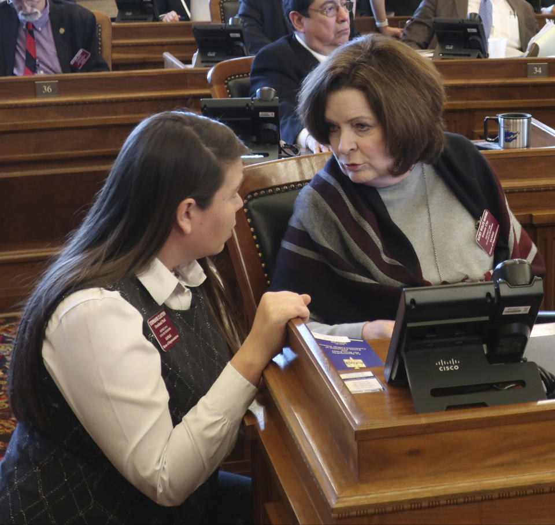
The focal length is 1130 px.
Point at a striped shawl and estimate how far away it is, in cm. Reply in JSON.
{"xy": [373, 244], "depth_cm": 206.0}
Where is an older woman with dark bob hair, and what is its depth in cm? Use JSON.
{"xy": [388, 192], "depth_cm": 214.9}
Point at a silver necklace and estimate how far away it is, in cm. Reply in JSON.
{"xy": [430, 223], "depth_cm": 213.0}
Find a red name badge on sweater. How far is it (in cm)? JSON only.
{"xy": [487, 232], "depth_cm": 214.0}
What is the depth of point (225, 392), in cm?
172.7
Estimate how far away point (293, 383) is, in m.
1.637
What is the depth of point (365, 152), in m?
2.079
